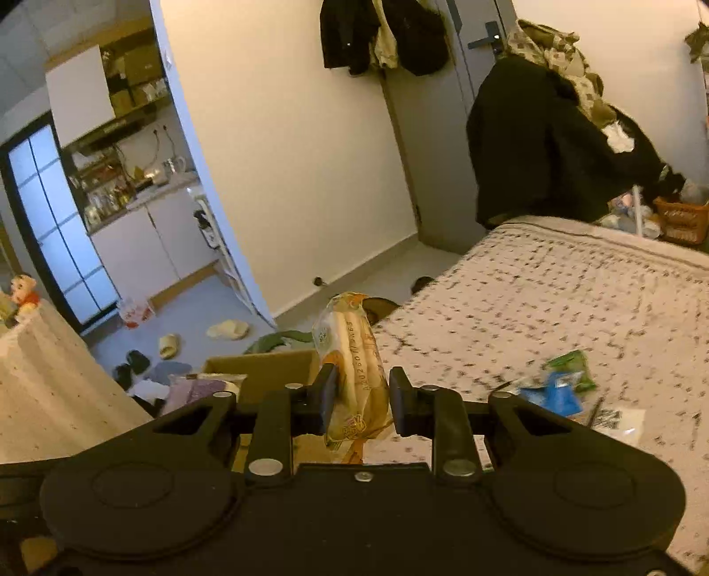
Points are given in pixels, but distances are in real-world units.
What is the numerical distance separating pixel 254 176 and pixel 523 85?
101.6cm

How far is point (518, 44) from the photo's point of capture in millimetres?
592

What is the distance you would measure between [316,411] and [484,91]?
0.83 m

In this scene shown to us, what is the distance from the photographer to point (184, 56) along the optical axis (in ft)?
2.87

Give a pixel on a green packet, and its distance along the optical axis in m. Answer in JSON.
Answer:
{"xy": [571, 360], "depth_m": 0.309}

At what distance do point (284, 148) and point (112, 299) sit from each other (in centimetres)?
220.0

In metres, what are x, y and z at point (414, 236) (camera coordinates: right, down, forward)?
(0.273, -0.297, 1.767)

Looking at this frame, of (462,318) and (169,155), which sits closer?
(462,318)

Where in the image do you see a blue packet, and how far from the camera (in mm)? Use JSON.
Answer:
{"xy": [554, 394], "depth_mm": 278}

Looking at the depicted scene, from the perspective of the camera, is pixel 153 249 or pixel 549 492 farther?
pixel 153 249

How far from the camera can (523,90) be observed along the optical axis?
53.4cm

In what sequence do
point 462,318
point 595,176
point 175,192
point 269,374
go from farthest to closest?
point 175,192 > point 595,176 > point 462,318 > point 269,374

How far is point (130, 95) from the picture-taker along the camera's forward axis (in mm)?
1674

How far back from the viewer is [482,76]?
1.00 metres

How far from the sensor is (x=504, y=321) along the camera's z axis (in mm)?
442

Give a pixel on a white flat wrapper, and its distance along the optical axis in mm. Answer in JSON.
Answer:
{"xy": [621, 420], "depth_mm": 225}

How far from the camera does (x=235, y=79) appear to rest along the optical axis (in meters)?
1.03

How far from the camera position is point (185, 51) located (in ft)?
2.83

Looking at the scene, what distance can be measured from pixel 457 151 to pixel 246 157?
88.2 centimetres

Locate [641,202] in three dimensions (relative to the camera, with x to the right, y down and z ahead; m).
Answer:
(0.653, -0.209, 0.551)
